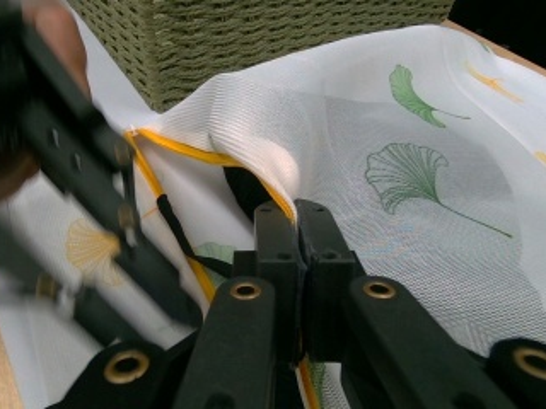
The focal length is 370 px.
Which one's nearer, the surface at x=309, y=249 or the surface at x=524, y=224?
Options: the surface at x=524, y=224 | the surface at x=309, y=249
the surface at x=309, y=249
dist the surface at x=62, y=123 to the surface at x=217, y=241?
Options: 0.251 m | 0.370 m | 0.170 m | 0.115 m
0.115 m
How far from the camera would you say the surface at x=62, y=123 is?
Options: 0.116 m | 0.073 m
0.116 m
Is it the case that the surface at x=217, y=241 lies farther from the camera than the surface at x=16, y=377?
Options: Yes | No
Yes
Find the distance between the surface at x=31, y=48 and the camera.
Options: 0.187 m | 0.099 m
0.099 m
